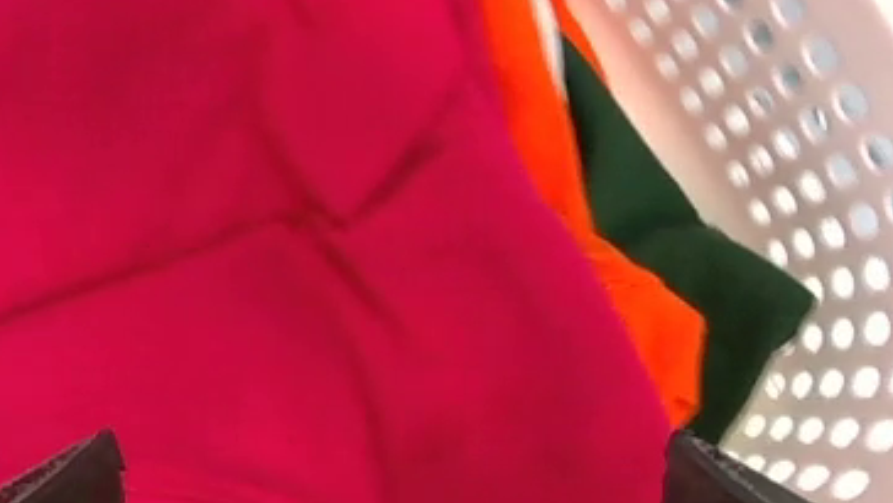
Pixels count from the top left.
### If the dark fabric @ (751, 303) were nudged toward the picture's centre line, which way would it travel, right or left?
Left

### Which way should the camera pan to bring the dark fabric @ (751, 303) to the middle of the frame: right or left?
Right

